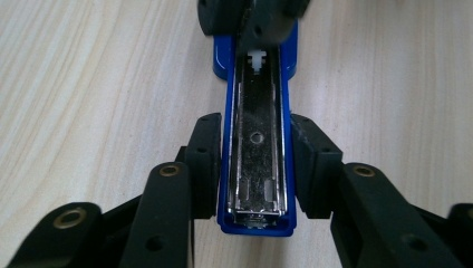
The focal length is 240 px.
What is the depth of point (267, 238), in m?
0.122
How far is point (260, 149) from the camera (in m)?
0.084
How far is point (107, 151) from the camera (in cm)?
13.7
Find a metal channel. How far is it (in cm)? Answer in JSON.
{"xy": [257, 185], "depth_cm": 7.6}
